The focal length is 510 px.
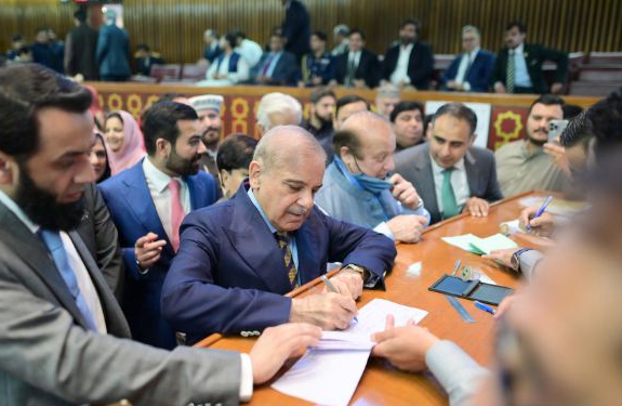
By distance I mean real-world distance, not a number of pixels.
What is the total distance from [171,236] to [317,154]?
121cm

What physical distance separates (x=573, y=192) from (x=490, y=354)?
38.0 inches

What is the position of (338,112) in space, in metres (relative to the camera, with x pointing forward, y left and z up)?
(4.76, -0.25, 0.85)

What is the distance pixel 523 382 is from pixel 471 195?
11.0 feet

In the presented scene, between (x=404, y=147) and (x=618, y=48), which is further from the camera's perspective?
(x=618, y=48)

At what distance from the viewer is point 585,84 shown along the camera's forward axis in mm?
7887

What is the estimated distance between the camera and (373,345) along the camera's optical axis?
1.38m

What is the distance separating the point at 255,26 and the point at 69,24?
264 inches

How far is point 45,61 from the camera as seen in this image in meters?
13.0

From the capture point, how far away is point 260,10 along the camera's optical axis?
535 inches

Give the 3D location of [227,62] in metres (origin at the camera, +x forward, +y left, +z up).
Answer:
(9.86, 1.62, 2.74)

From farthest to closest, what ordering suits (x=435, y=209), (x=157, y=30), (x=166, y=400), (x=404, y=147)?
(x=157, y=30)
(x=404, y=147)
(x=435, y=209)
(x=166, y=400)

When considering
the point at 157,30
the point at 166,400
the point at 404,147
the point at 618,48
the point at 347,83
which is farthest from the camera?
the point at 157,30

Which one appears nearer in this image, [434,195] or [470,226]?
[470,226]

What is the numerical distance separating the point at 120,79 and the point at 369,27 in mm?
6049

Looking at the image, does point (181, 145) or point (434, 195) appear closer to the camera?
point (181, 145)

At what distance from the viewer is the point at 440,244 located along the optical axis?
2519 millimetres

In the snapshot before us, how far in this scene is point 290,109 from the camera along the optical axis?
4.31 meters

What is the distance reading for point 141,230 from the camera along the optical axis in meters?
2.60

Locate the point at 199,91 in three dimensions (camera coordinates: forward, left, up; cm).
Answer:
(706, 156, 156)

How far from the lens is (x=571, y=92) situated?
7907 mm

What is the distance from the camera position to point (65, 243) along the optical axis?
1.49 m

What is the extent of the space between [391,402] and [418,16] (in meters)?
11.6
